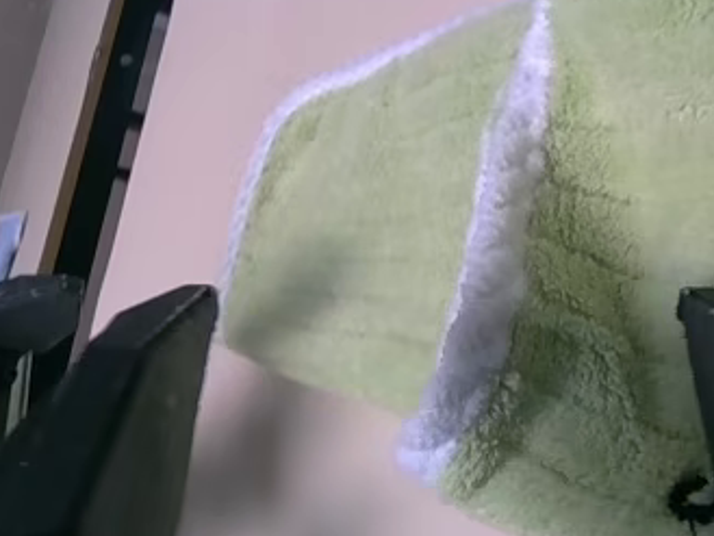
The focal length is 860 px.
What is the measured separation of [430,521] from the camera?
239 mm

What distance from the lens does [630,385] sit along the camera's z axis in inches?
5.30

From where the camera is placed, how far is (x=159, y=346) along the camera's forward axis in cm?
10.2

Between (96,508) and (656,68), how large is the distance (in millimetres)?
110

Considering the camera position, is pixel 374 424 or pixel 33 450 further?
pixel 374 424

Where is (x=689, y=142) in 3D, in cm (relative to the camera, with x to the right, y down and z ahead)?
(5.3, -2.0, 13.6)

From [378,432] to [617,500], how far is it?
14.9 cm

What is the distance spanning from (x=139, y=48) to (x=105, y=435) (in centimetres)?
107.7

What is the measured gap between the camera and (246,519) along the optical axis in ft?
1.129

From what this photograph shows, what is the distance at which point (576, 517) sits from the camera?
0.134m

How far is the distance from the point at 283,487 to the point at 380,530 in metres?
0.073

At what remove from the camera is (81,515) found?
0.077 metres

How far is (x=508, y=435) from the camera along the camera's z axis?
0.135m

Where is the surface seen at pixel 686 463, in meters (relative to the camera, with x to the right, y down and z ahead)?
(0.049, 0.029, 0.127)

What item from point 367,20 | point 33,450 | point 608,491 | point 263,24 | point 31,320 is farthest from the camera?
point 263,24

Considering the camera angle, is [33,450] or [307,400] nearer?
[33,450]

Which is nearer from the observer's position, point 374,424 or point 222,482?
point 374,424

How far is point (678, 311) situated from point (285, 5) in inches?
15.19

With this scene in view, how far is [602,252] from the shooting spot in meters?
0.147

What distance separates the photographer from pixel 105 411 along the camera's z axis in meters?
0.089

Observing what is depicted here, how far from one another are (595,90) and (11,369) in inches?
7.83

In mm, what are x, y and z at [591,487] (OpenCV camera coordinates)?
(36, 34, 133)

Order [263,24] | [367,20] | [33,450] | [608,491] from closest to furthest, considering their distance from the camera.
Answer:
[33,450], [608,491], [367,20], [263,24]
